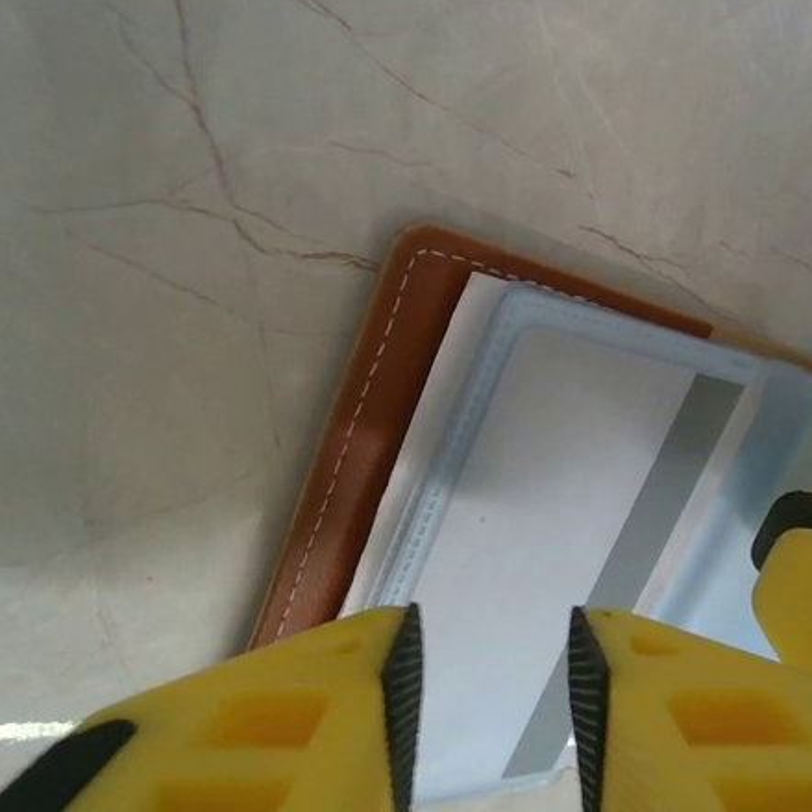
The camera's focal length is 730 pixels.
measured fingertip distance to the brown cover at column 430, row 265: 0.049 meters
